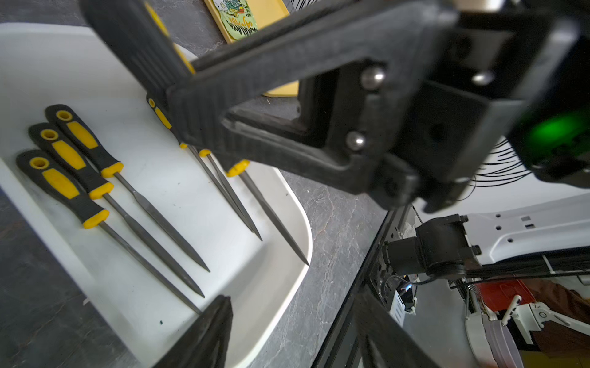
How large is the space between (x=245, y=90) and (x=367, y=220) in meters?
0.431

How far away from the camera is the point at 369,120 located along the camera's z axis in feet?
0.235

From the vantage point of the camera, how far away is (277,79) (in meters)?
0.062

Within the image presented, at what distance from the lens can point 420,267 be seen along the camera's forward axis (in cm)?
36.4

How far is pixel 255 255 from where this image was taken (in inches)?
9.30

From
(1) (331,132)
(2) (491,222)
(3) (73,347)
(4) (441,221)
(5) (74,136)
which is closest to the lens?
(1) (331,132)

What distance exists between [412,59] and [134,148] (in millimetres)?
228

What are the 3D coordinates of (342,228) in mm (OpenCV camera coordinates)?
(89, 71, 374)

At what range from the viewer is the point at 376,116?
7.1 cm

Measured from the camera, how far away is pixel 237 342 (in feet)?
0.484

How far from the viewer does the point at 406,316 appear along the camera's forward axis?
1.304 feet

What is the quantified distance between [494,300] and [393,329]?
0.953 meters

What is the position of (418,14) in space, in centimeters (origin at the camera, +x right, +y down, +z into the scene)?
(3.4, -4.4, 5.6)

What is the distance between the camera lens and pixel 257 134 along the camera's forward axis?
7.5 centimetres

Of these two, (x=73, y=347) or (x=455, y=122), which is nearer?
(x=455, y=122)

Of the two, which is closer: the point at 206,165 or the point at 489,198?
the point at 206,165

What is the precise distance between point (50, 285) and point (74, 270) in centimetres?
5.5
